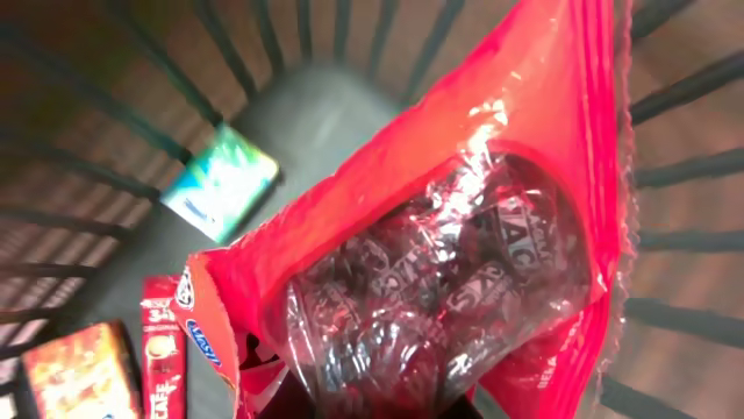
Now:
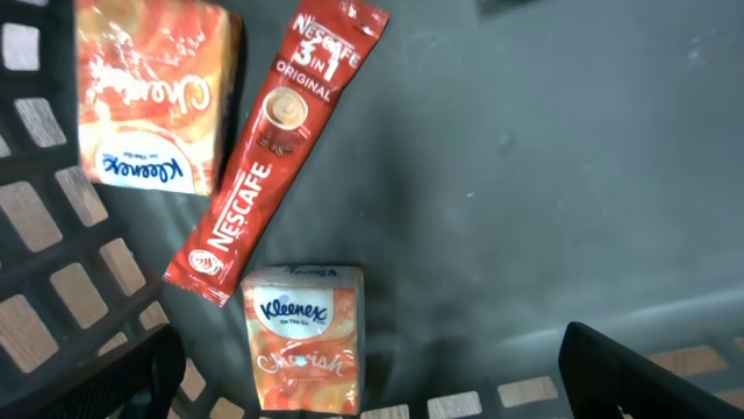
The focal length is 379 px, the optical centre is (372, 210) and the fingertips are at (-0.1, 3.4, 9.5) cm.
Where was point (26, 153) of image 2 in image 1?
out of view
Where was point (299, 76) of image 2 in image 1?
[158, 327]
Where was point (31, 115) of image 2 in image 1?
out of view
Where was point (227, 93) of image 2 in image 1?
[124, 359]
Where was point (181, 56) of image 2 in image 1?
[90, 357]
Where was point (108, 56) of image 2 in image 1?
[51, 382]
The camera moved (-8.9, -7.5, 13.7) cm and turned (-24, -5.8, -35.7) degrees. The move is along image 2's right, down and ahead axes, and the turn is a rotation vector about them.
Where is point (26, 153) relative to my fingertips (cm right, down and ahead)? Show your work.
Match in image 1: out of view, so can't triangulate
Depth ~ 14.1 cm
Right of the camera ~ -13.1 cm
Down from the camera ~ -2.2 cm
Offset = (right, down, depth) - fingertips = (-13.1, -2.2, 14.1) - (-0.1, 3.4, 9.5) = (-13.0, -5.6, 4.6) cm
Between the fingers? no
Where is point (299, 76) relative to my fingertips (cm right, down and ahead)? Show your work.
Match in image 1: (158, 327)
Lens distortion: small
Without the rotation = (158, 327) rotated by (24, 5.8, 35.7) degrees = (220, 41)
Disparity in x = 220 - 299 = -79 px
Pixels from centre = 220 - 372 = -152 px
Depth = (focal length * move right - pixels from centre * move ahead) / disparity = (379 * (-8.9) - (-152) * 13.7) / (-79) = (-3373.1 - (-2082.4)) / (-79) = -1290.7 / (-79) = 16.3 cm
Right of the camera = (x - centre x) * depth / focal length = (299 - 372) * 16.3 / 379 = -3.1 cm
Down from the camera = (y - centre y) * depth / focal length = (76 - 210) * 16.3 / 379 = -5.8 cm
Offset = (right, down, depth) - fingertips = (-3.1, -5.8, 16.3) - (-0.1, 3.4, 9.5) = (-3.0, -9.2, 6.8) cm
Between the fingers? no
